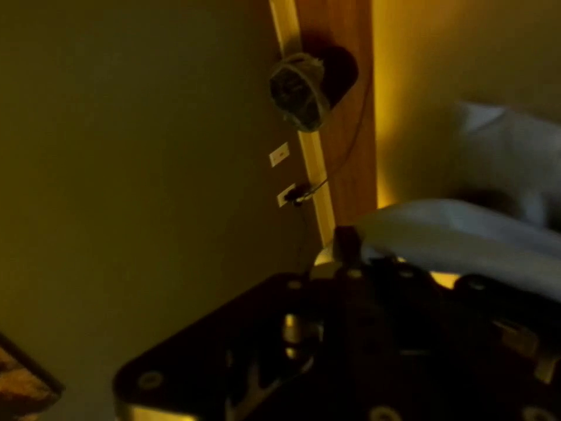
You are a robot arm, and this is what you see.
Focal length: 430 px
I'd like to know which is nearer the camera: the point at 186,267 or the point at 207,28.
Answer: the point at 207,28
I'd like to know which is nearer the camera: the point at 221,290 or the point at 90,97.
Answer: the point at 90,97
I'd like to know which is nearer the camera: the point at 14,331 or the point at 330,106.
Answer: the point at 14,331
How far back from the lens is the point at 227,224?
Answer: 170 cm
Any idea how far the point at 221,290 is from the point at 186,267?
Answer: 25 cm
